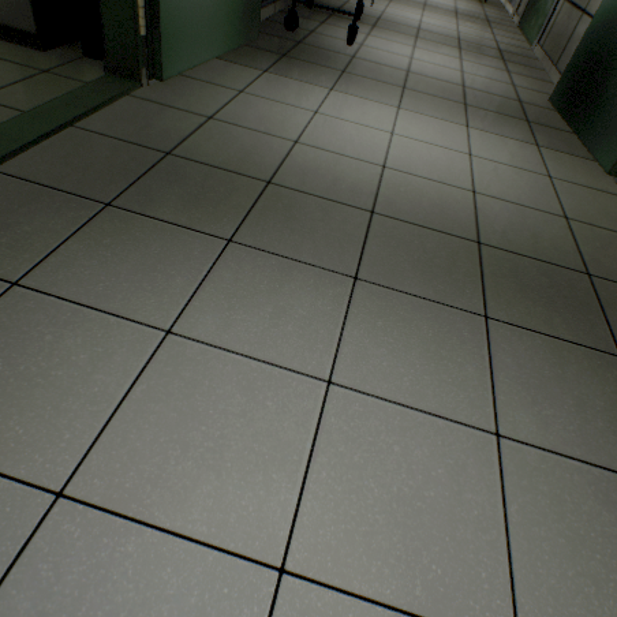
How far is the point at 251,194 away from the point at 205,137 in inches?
22.2

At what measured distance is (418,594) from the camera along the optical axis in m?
0.94

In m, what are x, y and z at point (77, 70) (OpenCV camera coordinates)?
(-1.37, -1.42, 2.53)

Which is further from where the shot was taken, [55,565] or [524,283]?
[524,283]

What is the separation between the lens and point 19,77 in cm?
233

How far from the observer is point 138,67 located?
2447mm

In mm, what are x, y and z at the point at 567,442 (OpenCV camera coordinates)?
(751, 388, 1288)

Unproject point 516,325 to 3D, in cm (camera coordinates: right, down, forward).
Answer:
(77, 6, 162)

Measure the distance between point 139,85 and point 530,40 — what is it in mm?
5645

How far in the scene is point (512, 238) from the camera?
2063 mm

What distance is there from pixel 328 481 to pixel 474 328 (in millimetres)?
810

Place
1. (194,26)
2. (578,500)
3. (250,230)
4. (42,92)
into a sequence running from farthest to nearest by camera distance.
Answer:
(194,26), (42,92), (250,230), (578,500)

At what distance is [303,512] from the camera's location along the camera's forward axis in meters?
1.02

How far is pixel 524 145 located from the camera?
9.81ft

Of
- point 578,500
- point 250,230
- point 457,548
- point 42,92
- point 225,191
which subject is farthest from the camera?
point 42,92

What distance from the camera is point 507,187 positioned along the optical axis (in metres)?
2.45

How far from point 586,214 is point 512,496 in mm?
1880

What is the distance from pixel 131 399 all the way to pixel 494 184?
2.21 meters

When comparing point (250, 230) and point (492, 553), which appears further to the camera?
point (250, 230)

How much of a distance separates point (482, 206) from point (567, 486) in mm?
1461

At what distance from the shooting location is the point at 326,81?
321cm

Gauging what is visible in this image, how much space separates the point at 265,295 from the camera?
58.6 inches

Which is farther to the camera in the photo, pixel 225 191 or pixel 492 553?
pixel 225 191
